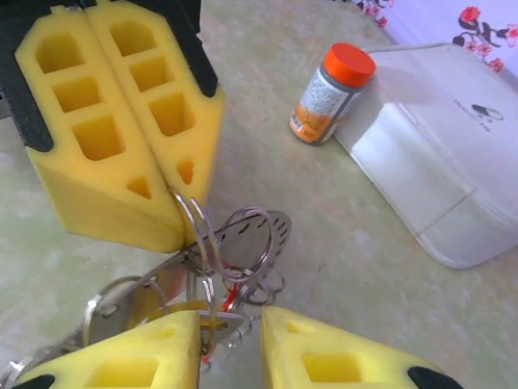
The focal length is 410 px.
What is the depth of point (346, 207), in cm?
42.9
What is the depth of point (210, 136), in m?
0.103
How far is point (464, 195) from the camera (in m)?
0.372
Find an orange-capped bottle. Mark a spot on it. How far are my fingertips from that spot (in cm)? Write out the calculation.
Where the fingertips would meet: pixel (231, 327), depth ~ 9.3 cm
Orange-capped bottle: pixel (346, 70), depth ~ 40.0 cm
Forward = object depth - fingertip depth = 40.0 - 9.3 = 30.7 cm
Right of the fingertips ~ 12.0 cm
Down from the fingertips ~ -13.4 cm
Total distance = sqrt(forward**2 + right**2 + down**2) = sqrt(30.7**2 + 12.0**2 + (-13.4)**2) = 35.6 cm
